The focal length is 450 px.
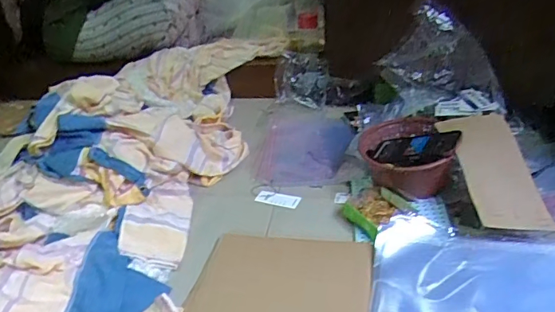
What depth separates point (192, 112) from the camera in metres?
1.102

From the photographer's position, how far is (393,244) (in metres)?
0.719

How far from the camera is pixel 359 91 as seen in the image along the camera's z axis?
3.862 feet

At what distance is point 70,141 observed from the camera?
0.857 meters

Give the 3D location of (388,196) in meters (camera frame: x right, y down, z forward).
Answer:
(0.205, 0.074, 0.836)

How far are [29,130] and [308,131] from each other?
24.11 inches

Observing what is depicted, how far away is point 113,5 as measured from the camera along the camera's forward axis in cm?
119.8

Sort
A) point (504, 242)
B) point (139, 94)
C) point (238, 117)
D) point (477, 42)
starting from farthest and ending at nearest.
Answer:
point (238, 117)
point (139, 94)
point (477, 42)
point (504, 242)

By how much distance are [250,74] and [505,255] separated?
813 mm

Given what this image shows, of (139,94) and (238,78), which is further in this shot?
(238,78)

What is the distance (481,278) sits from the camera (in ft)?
2.196

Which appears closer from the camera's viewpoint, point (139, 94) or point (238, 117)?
point (139, 94)

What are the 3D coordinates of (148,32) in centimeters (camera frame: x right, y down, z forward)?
(-36.1, -34.8, 127.4)

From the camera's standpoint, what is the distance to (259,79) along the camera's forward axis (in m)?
1.290

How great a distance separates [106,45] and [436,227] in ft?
3.387

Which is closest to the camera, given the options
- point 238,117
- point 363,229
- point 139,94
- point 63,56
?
point 363,229

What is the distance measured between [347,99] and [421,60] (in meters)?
0.325

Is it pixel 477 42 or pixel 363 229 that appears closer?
pixel 363 229

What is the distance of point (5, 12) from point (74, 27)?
0.813ft

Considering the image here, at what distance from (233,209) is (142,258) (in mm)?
210

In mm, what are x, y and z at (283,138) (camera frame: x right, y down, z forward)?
(14, -40, 1058)

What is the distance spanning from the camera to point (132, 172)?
858 mm

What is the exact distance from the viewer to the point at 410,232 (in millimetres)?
745
